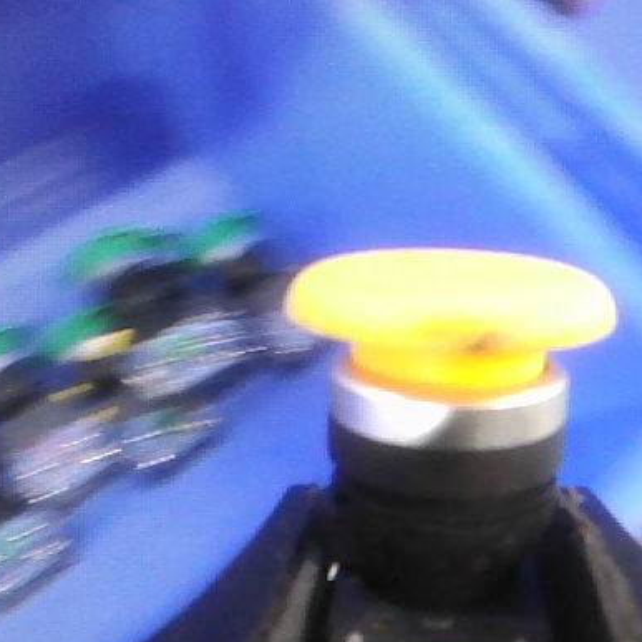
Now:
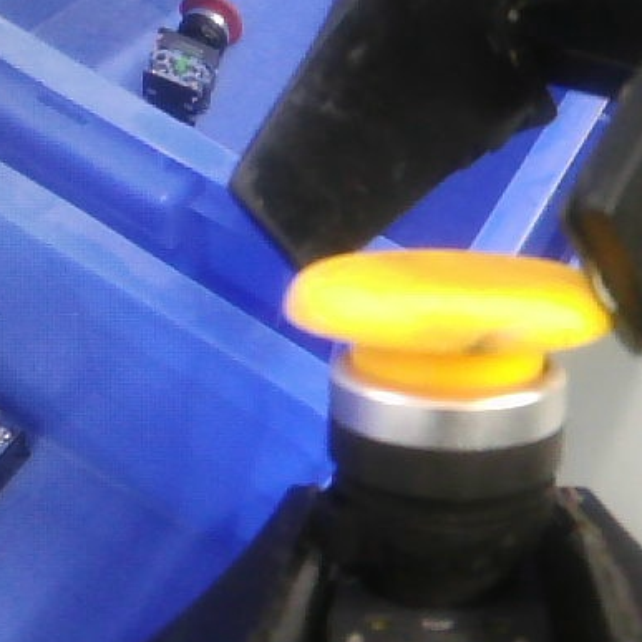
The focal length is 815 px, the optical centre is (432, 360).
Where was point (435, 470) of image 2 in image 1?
moved
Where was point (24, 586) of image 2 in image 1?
[316, 454]
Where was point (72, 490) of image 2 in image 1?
hidden
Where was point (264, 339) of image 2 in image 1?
[641, 277]
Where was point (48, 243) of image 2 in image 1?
[473, 151]
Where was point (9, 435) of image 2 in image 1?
hidden
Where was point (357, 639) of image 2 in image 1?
moved
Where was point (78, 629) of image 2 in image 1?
hidden
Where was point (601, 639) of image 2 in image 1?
on the gripper
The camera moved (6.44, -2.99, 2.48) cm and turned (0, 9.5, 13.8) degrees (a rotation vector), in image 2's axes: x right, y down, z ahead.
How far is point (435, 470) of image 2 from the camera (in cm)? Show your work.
In image 1: it moved, so can't triangulate
Estimated depth ≈ 9.2 cm
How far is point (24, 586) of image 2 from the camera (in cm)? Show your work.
In image 1: (316, 454)
Lens distortion: small
Without the rotation = (316, 454) rotated by (0, -9.5, -13.8) degrees = (202, 500)
Shift in x = 202 - 24 = 178 px
Pixels from centre = 202 - 432 = -230 px
Depth = (focal length × move right - pixels from centre × move ahead) / shift = (815 × 6.44 - (-230) × 2.48) / 178 = (5248.6 - (-570.4)) / 178 = 5819 / 178 = 32.7 cm
